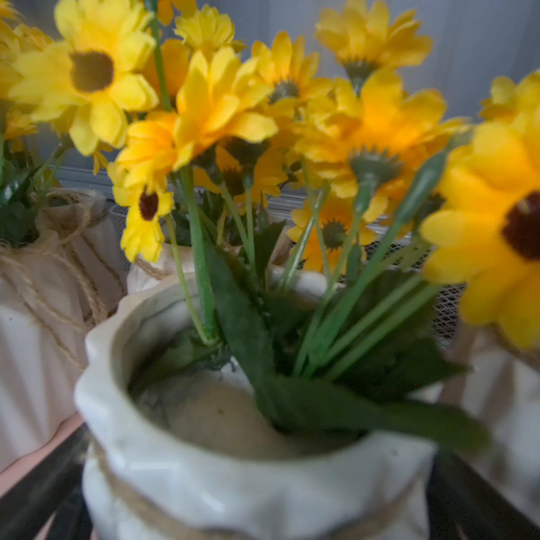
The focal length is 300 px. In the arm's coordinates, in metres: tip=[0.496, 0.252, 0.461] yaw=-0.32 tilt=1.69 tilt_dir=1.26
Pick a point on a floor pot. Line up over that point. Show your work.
Floor pot: at (244, 496)
Where the gripper would land: (258, 437)
Offset right in the image ≈ -0.004 m
Offset up in the image ≈ -0.037 m
Image right, in the arm's axes = (cos(yaw), sin(yaw)) = (cos(-0.32), sin(-0.32)) = (0.949, -0.315)
Image up, in the arm's axes = (-sin(yaw), cos(yaw)) = (0.315, 0.949)
Move = offset right × image right + offset up × image up = -0.004 × (0.949, -0.315) + (-0.037) × (0.315, 0.949) = (-0.015, -0.034) m
Target = tip + move = (0.496, 0.252) + (-0.015, -0.034) = (0.481, 0.218) m
Length of the move = √((-0.015)² + (-0.034)²) = 0.037 m
Lined up to begin with (within 0.02 m)? 0.037 ≥ 0.02, so no
